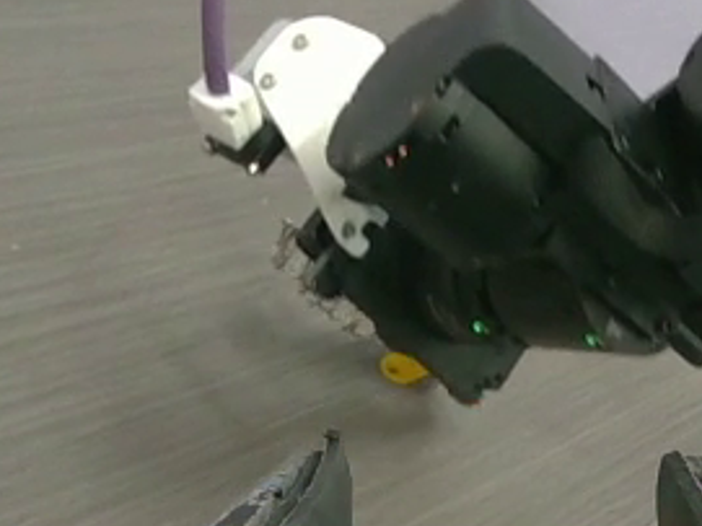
1. what's the real distance the spot at (255,426) to the spot at (452,503)
A: 4.3 in
B: 30.6 in
C: 8.3 in
D: 15.9 in
A
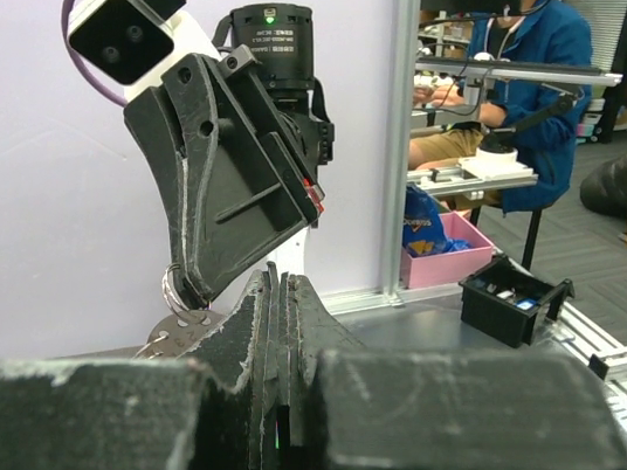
2. what's the real distance the spot at (268,226) to the spot at (305,320)
A: 1.2 in
B: 4.9 in
C: 2.4 in
B
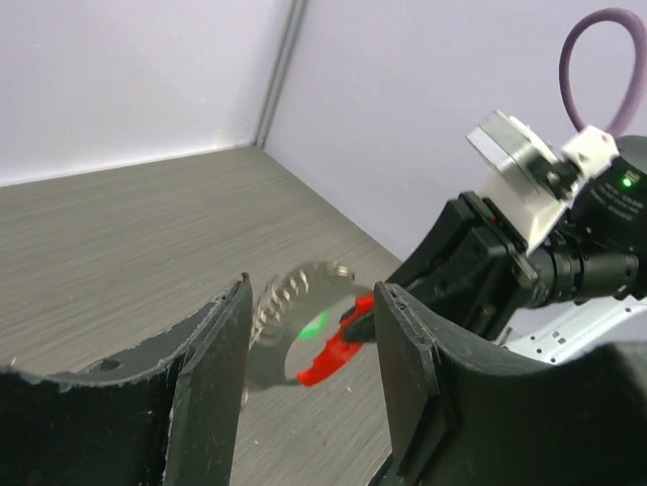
3. what's the real distance the spot at (517,101) to the spot at (172,372)
A: 30.3 in
B: 18.2 in
C: 50.2 in
D: 83.3 in
A
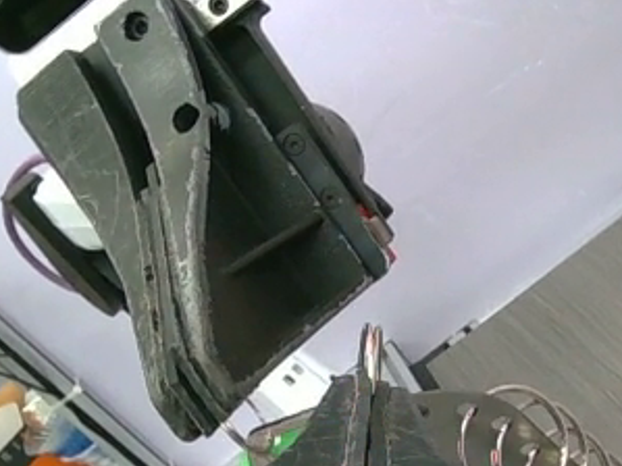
4. what's the real distance the spot at (50,398) to the spot at (192,92)
A: 16.7 in
B: 10.2 in
C: 45.0 in
D: 27.4 in
D
